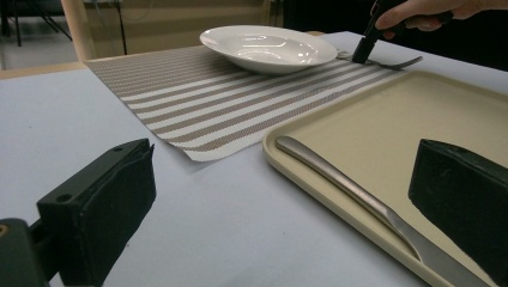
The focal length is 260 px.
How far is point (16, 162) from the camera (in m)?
0.190
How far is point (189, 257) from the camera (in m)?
0.144
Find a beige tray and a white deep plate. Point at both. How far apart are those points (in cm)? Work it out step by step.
Beige tray: at (364, 133), depth ~ 26.6 cm
White deep plate: at (270, 50), depth ~ 46.2 cm
Difference in the image plane ~ 17.7 cm
Depth difference = 46.2 - 26.6 = 19.6 cm
Straight-line distance = sqrt(difference in the image plane**2 + depth difference**2) = sqrt(17.7**2 + 19.6**2) = 26.4 cm
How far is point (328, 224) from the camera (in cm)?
17.1
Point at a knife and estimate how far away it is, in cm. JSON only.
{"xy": [434, 258], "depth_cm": 14.8}
